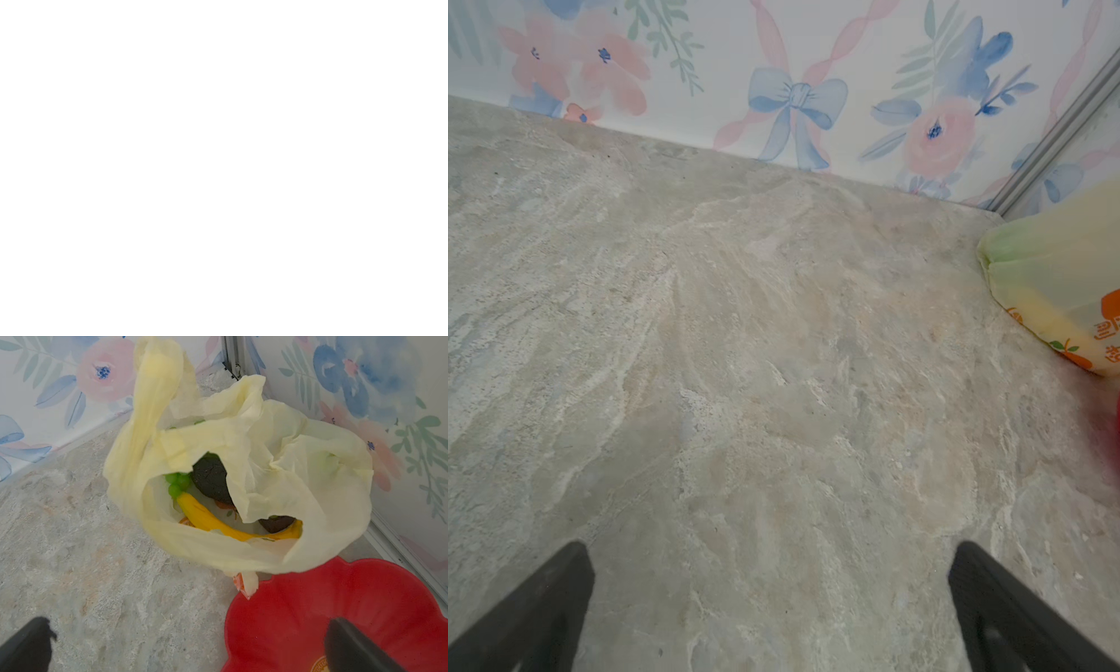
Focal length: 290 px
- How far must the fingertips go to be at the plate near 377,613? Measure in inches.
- Distance from the claw tips to the plate near 377,613 is estimated at 12.5 inches.
